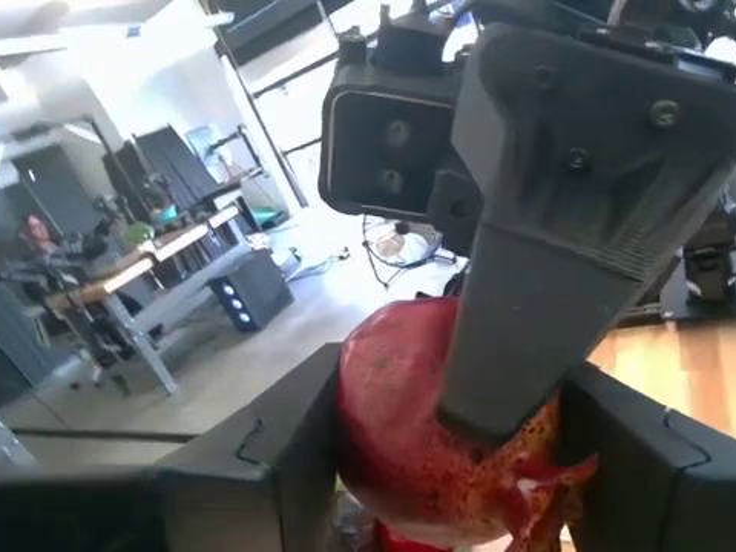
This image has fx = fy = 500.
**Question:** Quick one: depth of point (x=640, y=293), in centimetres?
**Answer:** Its depth is about 8.0 centimetres.

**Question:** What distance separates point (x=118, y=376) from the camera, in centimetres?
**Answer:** Approximately 382.1 centimetres.

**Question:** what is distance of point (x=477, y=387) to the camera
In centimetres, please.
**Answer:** Point (x=477, y=387) sits about 7.3 centimetres away.

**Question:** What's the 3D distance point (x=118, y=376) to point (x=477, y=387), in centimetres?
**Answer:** It comes to 425.2 centimetres.

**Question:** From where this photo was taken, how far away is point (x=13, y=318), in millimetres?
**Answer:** That's 3895 millimetres.

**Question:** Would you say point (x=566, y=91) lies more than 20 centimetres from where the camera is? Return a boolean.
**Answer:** False

